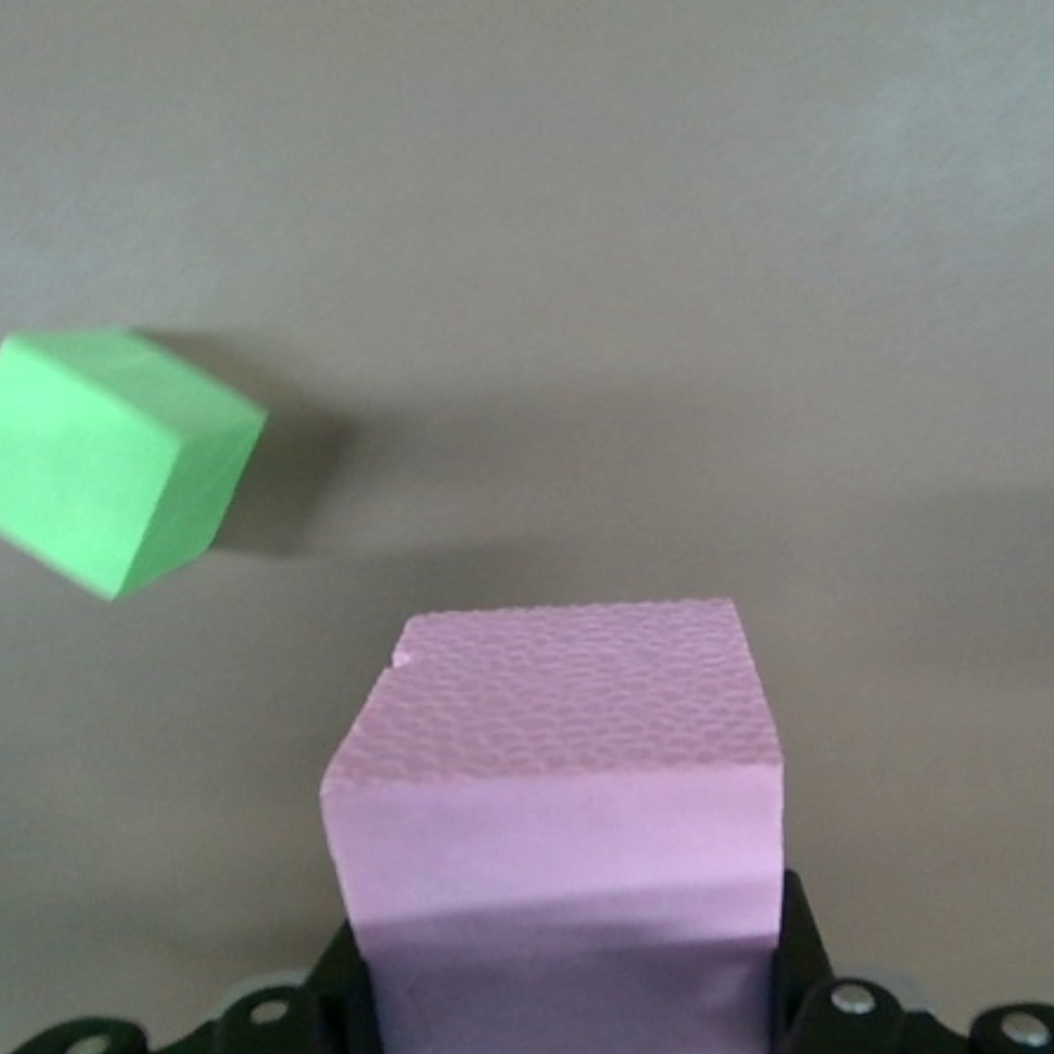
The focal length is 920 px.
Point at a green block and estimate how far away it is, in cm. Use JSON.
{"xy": [107, 451], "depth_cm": 27.6}
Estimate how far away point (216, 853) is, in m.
0.39
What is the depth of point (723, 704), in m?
0.13
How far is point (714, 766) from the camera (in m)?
0.11
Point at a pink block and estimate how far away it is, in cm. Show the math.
Location: (555, 782)
Endpoints: (343, 882), (780, 861)
Apparent span = √((780 - 343)² + (882 - 861)²) = 438 px
Real span ≈ 5.6 cm
Depth = focal length × real span / apparent span = 920 × 5.6 / 438 = 11.8 cm
